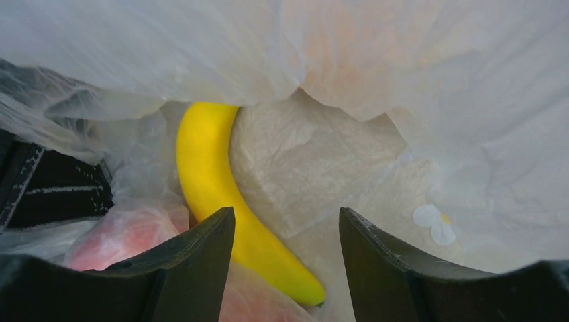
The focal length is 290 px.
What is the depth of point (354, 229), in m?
0.11
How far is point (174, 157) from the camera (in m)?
0.21
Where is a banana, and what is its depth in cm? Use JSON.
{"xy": [210, 189], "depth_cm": 18.7}
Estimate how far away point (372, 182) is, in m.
0.20
